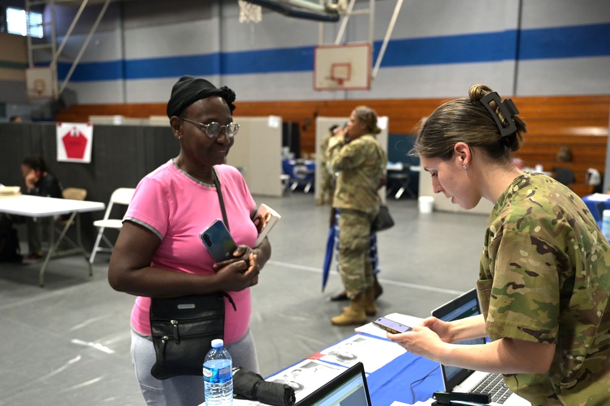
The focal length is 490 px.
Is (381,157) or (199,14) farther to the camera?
(199,14)

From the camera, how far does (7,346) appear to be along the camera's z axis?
344 centimetres

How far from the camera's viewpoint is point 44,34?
16453mm

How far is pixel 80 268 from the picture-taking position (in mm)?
5414

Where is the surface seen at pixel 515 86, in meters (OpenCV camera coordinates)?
(4.30, -2.38, 10.10)

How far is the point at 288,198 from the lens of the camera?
35.9ft

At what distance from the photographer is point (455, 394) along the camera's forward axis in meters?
1.44

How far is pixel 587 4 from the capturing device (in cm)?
924

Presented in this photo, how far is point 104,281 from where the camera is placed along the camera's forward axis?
16.3 feet

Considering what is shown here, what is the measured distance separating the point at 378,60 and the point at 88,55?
410 inches

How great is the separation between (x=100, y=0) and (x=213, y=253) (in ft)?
50.5

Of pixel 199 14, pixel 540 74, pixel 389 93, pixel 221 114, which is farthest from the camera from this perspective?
pixel 199 14

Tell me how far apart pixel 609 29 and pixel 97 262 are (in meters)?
9.51

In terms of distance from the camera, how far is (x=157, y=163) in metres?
5.55

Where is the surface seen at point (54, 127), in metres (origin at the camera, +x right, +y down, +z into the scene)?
(-3.09, -0.93, 6.10)

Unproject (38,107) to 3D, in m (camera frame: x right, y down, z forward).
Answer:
(-8.68, -3.11, 16.12)

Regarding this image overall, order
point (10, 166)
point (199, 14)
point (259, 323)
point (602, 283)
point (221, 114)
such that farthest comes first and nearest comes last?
point (199, 14), point (10, 166), point (259, 323), point (221, 114), point (602, 283)

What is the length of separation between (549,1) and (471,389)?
10.1m

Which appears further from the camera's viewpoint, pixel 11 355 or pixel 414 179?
pixel 414 179

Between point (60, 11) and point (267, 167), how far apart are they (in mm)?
10441

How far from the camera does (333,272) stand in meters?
5.30

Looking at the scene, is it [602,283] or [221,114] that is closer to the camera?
[602,283]

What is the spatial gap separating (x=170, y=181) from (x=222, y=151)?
201 mm
